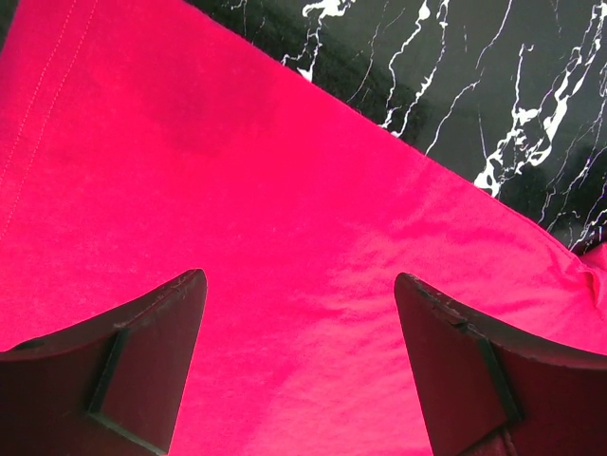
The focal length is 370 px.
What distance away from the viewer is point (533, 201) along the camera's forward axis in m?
0.294

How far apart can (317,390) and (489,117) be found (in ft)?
0.767

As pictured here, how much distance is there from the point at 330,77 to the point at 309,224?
0.275 feet

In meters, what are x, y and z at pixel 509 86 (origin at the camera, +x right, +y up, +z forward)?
(0.135, 0.095, 0.241)

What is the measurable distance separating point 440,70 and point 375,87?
45 millimetres

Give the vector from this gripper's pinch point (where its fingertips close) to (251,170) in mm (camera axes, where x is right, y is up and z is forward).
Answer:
(-27, 52, 50)

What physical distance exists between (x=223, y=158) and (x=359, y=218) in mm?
95

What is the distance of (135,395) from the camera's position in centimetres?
8.7

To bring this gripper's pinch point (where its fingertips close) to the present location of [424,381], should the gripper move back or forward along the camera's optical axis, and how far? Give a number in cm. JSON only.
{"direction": "back", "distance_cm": 3.5}

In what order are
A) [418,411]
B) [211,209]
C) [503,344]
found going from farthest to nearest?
[418,411]
[211,209]
[503,344]

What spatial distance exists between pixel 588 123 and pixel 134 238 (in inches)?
13.07

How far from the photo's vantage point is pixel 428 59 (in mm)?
212

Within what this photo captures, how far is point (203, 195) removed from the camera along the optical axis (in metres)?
0.195

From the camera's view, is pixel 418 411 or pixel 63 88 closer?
pixel 63 88

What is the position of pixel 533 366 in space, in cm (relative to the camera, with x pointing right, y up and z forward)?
(3.8, -2.2, 6.1)

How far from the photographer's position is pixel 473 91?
23.2 cm

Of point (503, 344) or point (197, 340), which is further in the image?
point (197, 340)

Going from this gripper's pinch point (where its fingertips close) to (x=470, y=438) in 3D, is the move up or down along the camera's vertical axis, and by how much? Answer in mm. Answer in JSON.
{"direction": "down", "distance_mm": 28}

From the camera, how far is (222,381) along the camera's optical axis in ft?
0.817

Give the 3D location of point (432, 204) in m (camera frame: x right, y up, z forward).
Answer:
(0.088, 0.018, 0.255)

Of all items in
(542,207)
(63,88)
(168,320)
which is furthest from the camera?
(542,207)

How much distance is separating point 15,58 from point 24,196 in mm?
58

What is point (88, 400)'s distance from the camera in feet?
0.224

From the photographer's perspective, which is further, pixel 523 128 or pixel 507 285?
pixel 507 285

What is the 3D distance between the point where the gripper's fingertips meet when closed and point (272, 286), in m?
0.088

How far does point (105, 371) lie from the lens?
0.074 m

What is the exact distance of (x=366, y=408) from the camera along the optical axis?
0.318 m
